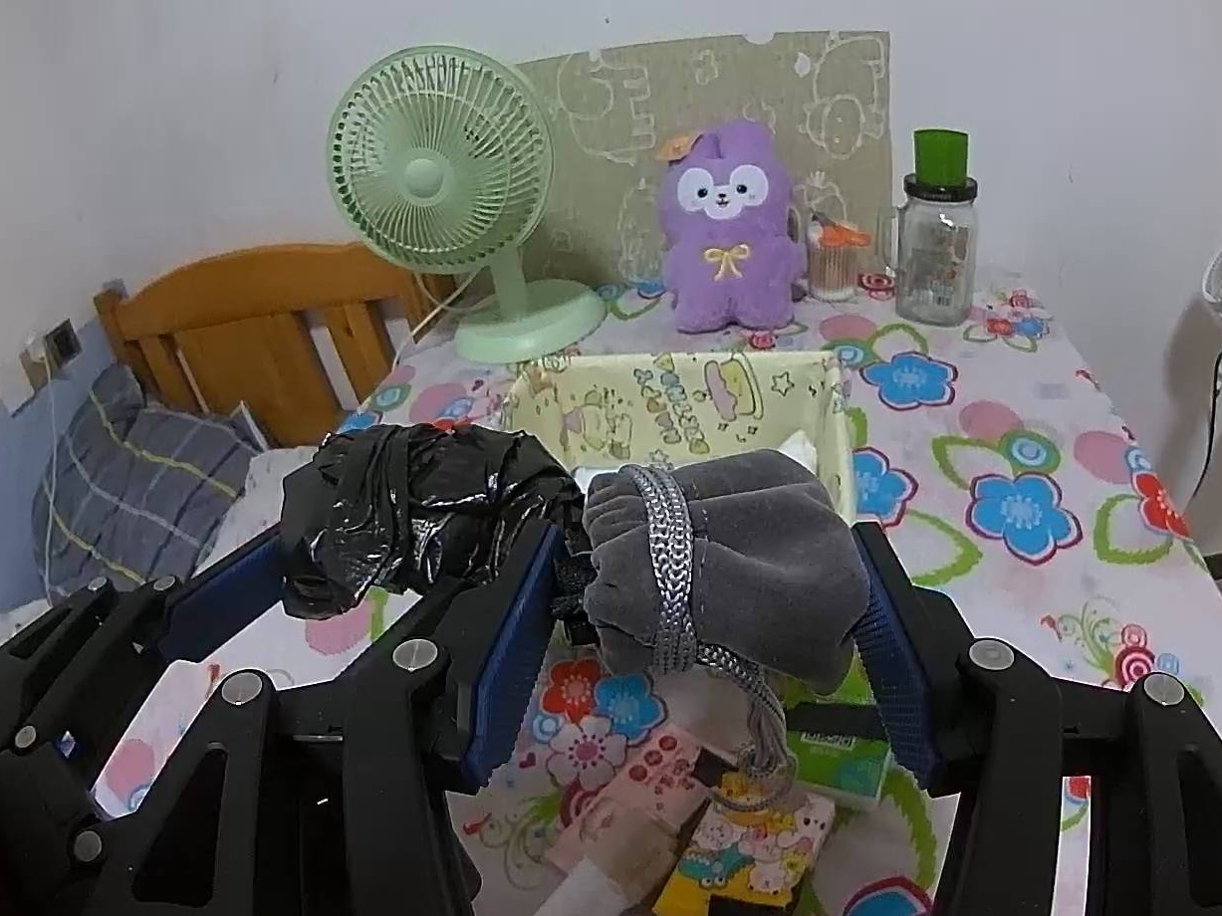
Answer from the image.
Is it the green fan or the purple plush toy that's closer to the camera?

The green fan

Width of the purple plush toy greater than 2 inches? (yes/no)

Yes

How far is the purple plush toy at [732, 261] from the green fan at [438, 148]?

11.4 inches

